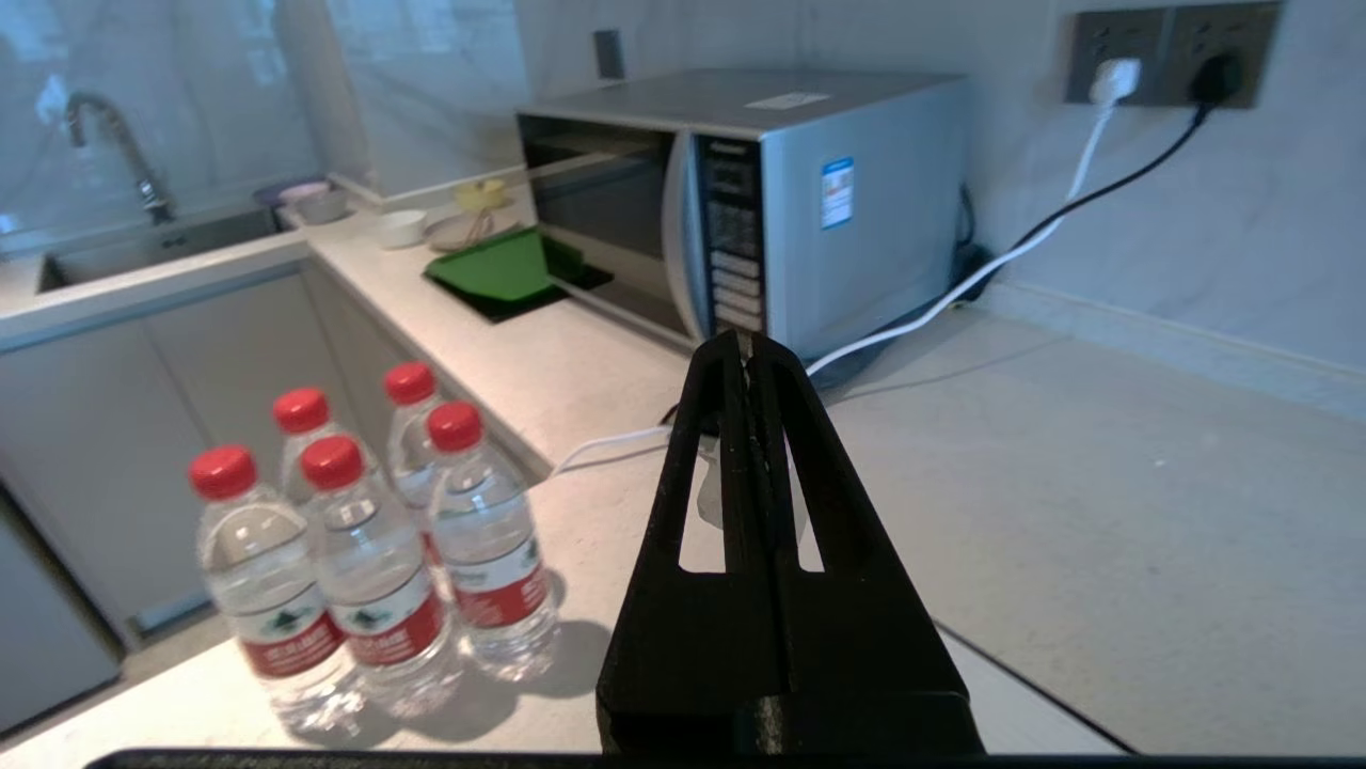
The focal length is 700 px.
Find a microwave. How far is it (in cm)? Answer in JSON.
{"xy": [747, 188], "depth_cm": 63.3}
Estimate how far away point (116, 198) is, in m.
1.51
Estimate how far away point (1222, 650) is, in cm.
45.4
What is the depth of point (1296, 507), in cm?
54.4
